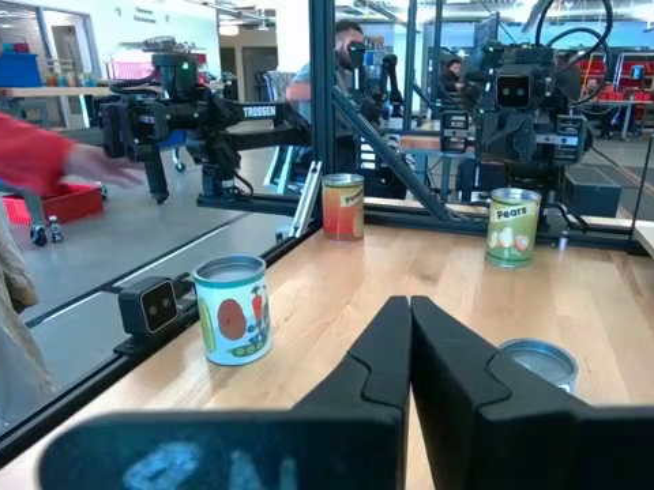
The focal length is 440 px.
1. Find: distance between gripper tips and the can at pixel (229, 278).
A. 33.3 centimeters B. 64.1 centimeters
A.
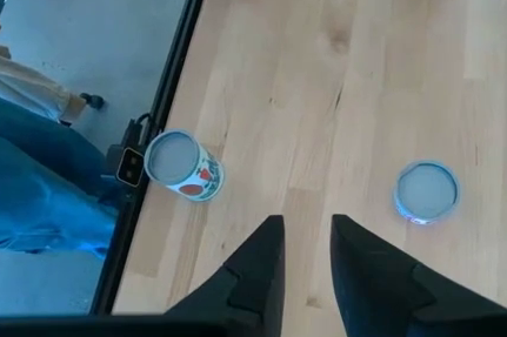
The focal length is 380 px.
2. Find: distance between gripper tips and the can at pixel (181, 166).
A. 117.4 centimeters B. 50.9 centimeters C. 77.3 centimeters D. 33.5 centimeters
D.
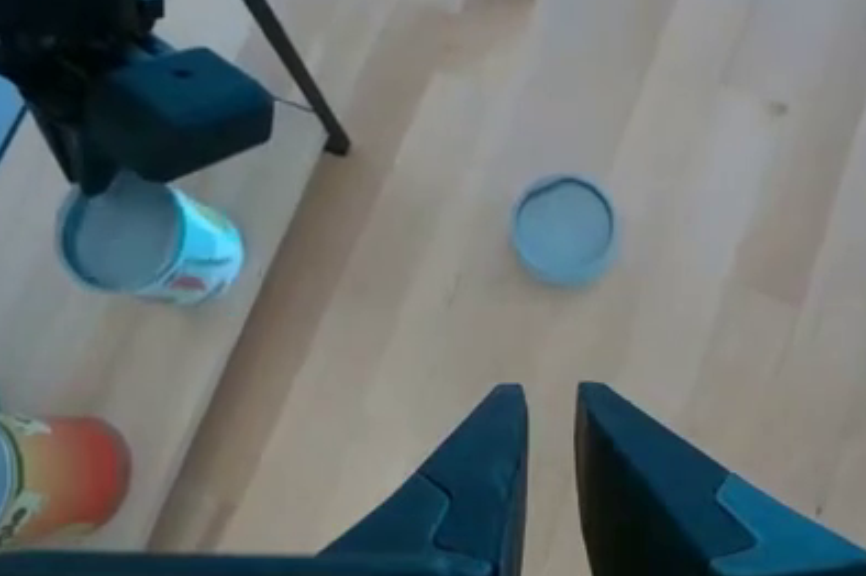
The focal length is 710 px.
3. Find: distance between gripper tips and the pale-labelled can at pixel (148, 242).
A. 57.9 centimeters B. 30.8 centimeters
B.
